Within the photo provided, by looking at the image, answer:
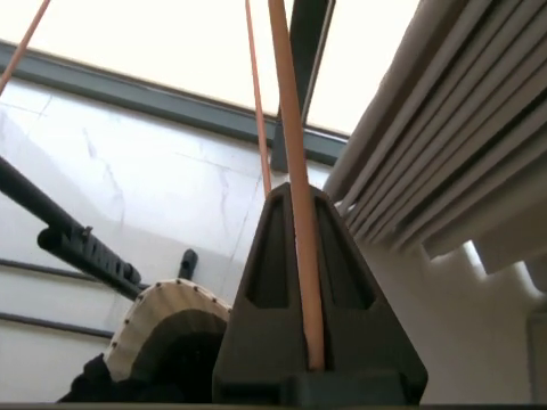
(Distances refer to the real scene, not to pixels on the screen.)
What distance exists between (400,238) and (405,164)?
1.159ft

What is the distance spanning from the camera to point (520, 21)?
0.44 m

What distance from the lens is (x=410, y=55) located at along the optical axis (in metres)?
0.55

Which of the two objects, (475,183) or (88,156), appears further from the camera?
(88,156)

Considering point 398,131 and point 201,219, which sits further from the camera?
point 201,219

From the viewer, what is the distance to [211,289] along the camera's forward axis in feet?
3.30

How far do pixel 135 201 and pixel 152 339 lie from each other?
0.47m

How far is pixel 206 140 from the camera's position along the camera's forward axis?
114.2 cm

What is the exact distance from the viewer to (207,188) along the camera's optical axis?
110.3 centimetres

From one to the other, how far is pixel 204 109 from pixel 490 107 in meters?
0.81

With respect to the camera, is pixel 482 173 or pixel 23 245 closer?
pixel 482 173

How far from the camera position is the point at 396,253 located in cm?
108.4

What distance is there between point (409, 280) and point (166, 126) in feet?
2.82

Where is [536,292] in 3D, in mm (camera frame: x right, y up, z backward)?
(767, -255, -1085)

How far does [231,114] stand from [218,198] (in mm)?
267

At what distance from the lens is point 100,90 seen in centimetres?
113.6

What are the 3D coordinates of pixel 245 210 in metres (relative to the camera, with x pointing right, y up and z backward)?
(-0.084, -0.015, -1.093)

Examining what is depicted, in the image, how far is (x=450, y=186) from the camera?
0.79 meters

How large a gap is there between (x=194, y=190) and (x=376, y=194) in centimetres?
52.9

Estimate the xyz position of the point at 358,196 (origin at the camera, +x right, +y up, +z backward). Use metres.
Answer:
(0.215, 0.022, -0.948)

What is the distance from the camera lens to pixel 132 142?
1095mm
